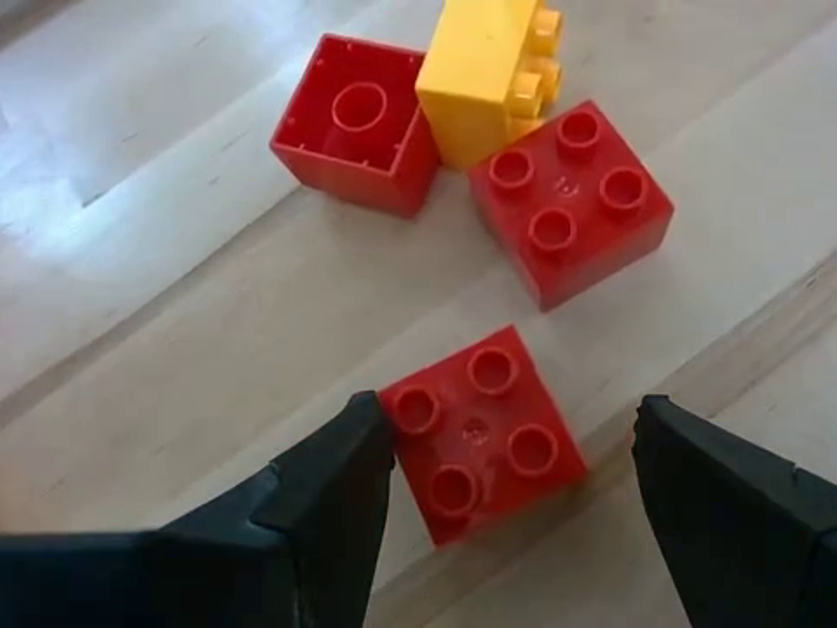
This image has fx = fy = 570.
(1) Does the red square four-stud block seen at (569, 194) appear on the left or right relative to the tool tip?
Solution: Right.
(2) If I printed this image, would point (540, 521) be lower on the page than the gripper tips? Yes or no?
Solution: Yes.
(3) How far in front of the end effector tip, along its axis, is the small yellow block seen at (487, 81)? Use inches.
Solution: 1.0 in.
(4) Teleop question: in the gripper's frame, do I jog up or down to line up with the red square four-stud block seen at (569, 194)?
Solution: Up.
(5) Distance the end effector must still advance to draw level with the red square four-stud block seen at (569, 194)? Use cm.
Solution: 2.2 cm.
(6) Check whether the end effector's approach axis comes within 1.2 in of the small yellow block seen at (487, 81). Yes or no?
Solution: No.
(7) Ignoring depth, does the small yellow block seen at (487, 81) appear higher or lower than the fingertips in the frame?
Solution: Higher.
